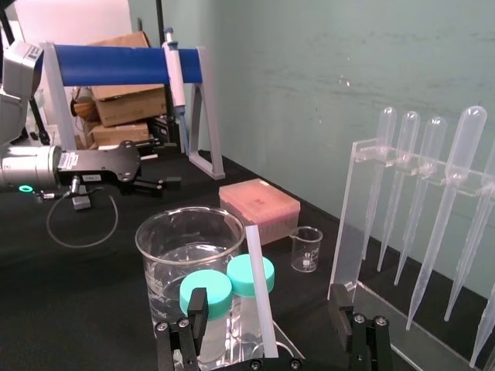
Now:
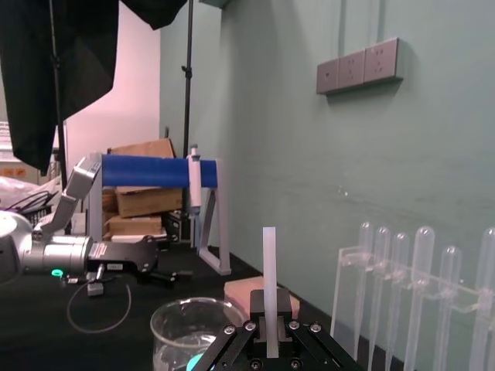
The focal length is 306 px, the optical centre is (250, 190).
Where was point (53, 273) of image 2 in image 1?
[21, 189]
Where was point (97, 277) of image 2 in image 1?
[73, 191]
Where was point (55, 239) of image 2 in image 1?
[13, 150]
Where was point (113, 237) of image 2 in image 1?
[99, 148]
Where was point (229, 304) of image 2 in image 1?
[225, 212]
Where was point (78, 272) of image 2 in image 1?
[49, 186]
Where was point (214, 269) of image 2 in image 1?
[207, 174]
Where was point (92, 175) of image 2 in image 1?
[31, 63]
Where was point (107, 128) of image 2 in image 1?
[69, 23]
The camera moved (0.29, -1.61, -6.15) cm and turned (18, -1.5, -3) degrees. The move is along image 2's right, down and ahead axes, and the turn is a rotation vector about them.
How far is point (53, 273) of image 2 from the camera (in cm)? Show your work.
In image 1: (21, 189)
Lens distortion: small
Corrected for the turn = (21, 189) rotated by (-18, 1.5, 3) degrees = (22, 275)
Shift in x = 22 - 53 = -31 px
Pixels from centre = 22 - 250 = -228 px
Depth = (focal length * move right - pixels from centre * move ahead) / shift = (306 * 0.29 - (-228) * (-6.15)) / (-31) = (88.74 - 1402.2) / (-31) = -1313.46 / (-31) = 42.4 cm
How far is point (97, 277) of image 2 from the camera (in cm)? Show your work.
In image 1: (73, 191)
Lens distortion: small
Corrected for the turn = (73, 191) rotated by (-18, 1.5, 3) degrees = (73, 280)
Shift in x = 73 - 97 = -24 px
Pixels from centre = 73 - 250 = -177 px
Depth = (focal length * move right - pixels from centre * move ahead) / shift = (306 * 0.29 - (-177) * (-6.15)) / (-24) = (88.74 - 1088.55) / (-24) = -999.81 / (-24) = 41.7 cm
